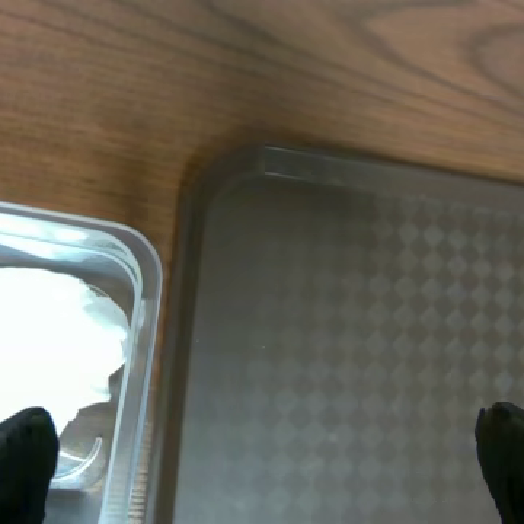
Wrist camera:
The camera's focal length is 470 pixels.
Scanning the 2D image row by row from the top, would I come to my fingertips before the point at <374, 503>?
Yes.
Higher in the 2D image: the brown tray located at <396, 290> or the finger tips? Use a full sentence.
The brown tray located at <396, 290> is higher in the 2D image.
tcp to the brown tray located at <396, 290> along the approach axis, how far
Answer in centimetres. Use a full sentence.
Measured along the approach axis, the fingertips are short of the brown tray located at <396, 290> by 18.1 cm.
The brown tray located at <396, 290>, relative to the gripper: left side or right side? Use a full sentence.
Measured against the claw, the brown tray located at <396, 290> lies right.
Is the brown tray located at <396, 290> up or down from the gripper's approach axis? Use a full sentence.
In the gripper frame, pointing straight at the brown tray located at <396, 290> requires the gripper to move down.
